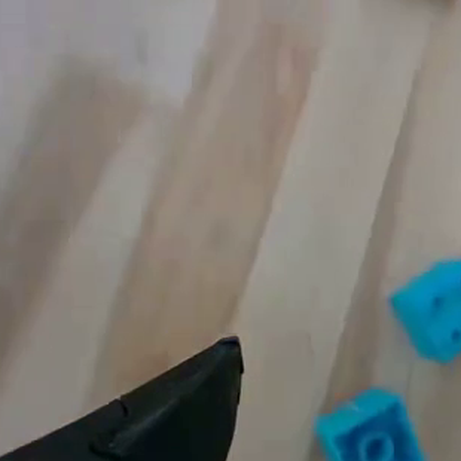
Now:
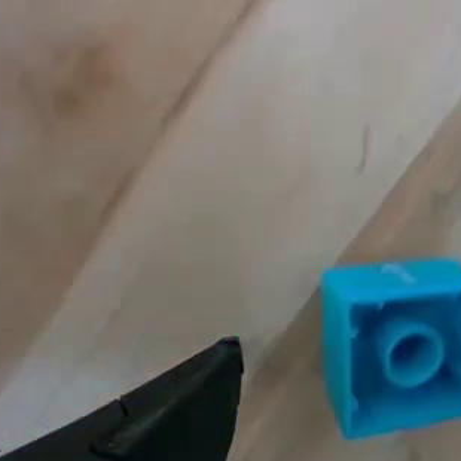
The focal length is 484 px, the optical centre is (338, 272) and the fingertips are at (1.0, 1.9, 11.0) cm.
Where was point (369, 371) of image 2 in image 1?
out of view
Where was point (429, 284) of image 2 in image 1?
[369, 409]
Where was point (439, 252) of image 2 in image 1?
[373, 385]
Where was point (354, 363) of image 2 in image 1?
out of view
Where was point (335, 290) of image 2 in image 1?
[323, 432]
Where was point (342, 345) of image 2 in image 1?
[337, 460]
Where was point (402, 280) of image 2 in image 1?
[356, 411]
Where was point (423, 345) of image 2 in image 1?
[381, 443]
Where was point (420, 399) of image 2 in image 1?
out of view
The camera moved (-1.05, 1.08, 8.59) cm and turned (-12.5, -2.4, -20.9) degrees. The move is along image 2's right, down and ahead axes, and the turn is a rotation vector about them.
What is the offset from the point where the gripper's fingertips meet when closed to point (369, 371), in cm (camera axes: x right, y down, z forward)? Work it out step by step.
Match in image 1: out of view, so can't triangulate
Depth by eye ≈ 9.6 cm
Right of the camera = (x - centre x) · depth / focal length = (369 - 338) · 9.6 / 484 = 0.6 cm
Down from the camera = (y - centre y) · depth / focal length = (371 - 272) · 9.6 / 484 = 2.0 cm
Offset = (right, down, depth) - fingertips = (0.6, 2.0, 9.6) - (1.0, 1.9, 11.0) = (-0.4, 0.1, -1.4) cm
If I closed now, would that point be between the fingertips? yes
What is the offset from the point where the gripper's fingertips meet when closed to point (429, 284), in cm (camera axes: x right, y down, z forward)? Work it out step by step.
Match in image 1: (369, 409)
Lens distortion: small
With the camera's turn undone = (369, 409) rotated by (12.5, 2.4, 20.9) degrees = (357, 308)
Disparity in x = 357 - 429 = -72 px
Pixels from centre = 357 - 338 = 19 px
Depth = (focal length · move right - pixels from centre · move ahead) / disparity = (484 · (-1.05) - 19 · 8.59) / (-72) = (-508.2 - 163.21) / (-72) = -671.41 / (-72) = 9.3 cm
Right of the camera = (x - centre x) · depth / focal length = (429 - 338) · 9.3 / 484 = 1.7 cm
Down from the camera = (y - centre y) · depth / focal length = (284 - 272) · 9.3 / 484 = 0.2 cm
Offset = (right, down, depth) - fingertips = (1.7, 0.2, 9.3) - (1.0, 1.9, 11.0) = (0.7, -1.7, -1.7) cm
If I closed now, would that point be between the fingertips? no
